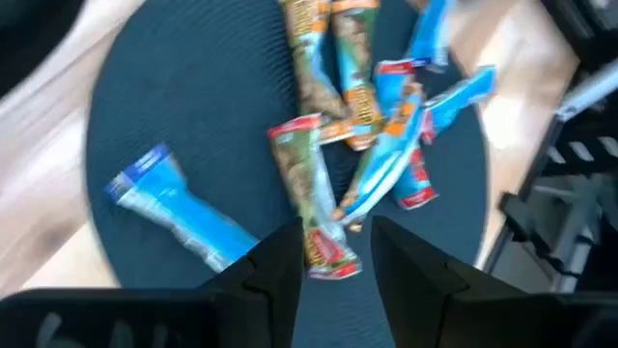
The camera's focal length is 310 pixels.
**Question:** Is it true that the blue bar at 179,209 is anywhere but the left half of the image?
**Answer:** no

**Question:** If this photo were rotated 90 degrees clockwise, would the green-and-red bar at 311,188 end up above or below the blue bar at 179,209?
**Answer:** below

